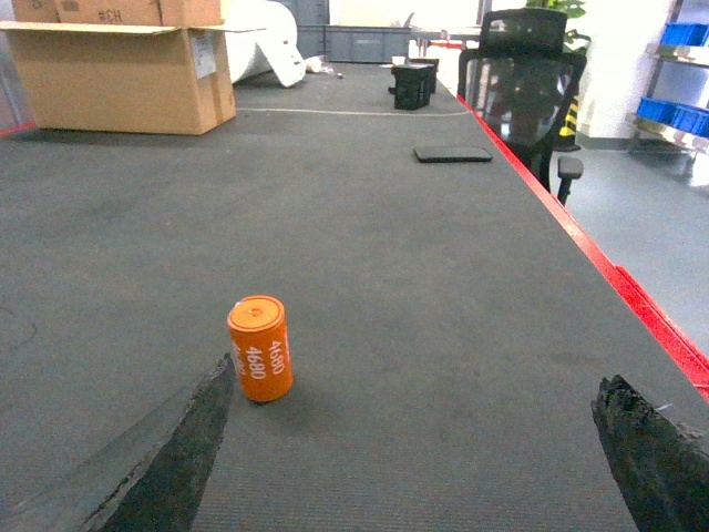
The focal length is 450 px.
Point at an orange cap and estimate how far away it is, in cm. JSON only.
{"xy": [260, 349], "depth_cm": 34.3}
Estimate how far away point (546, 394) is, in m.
0.392
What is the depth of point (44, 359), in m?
0.418
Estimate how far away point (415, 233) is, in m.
0.676
